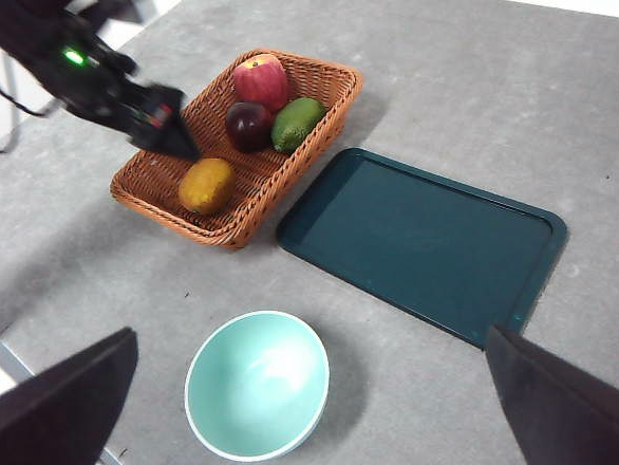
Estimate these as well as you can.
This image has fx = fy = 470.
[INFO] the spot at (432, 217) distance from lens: 19.8 in
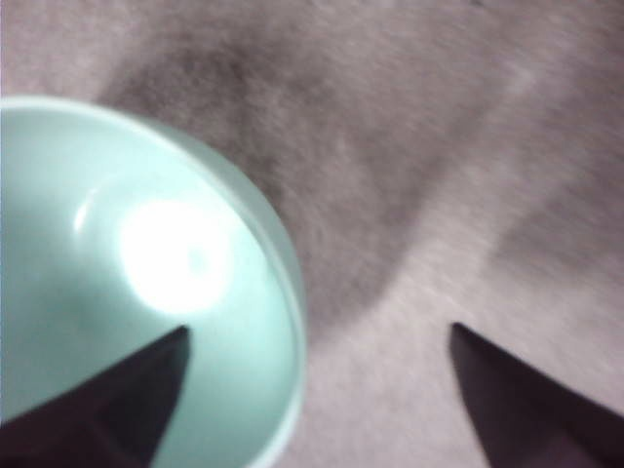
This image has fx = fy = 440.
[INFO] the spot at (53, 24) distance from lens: 5.7 in
